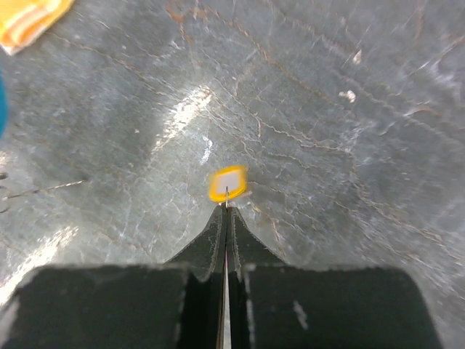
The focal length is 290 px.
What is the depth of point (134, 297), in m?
0.03
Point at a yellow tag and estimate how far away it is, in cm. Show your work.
Pixel: (231, 177)
Edges: (210, 184), (246, 182)
Size in the image = √((246 - 210)² + (184 - 182)²) = 36 px
Real size ≈ 2.7 cm
Distance from the camera = focal length × real size / size in the image = 290 × 2.7 / 36 = 21.8 cm
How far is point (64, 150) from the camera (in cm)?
22.5
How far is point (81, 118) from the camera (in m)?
0.22
